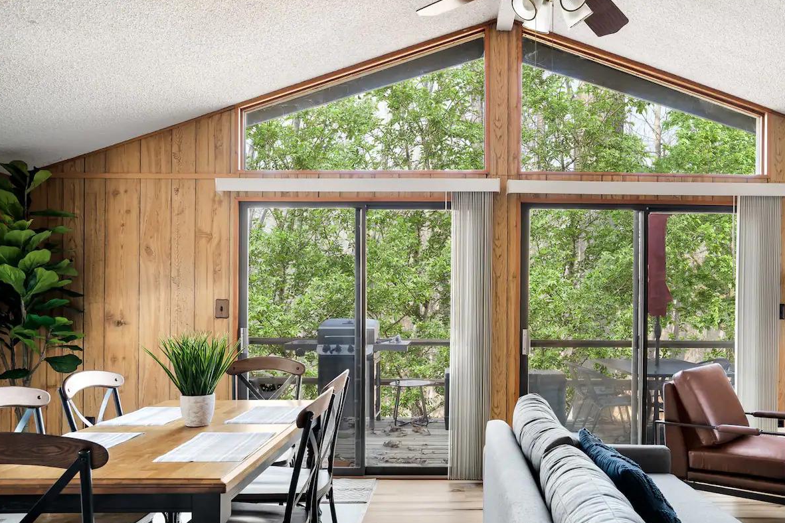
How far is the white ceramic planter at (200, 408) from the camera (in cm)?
255.3
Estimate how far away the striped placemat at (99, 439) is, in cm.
234.4
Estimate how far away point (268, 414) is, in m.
2.850
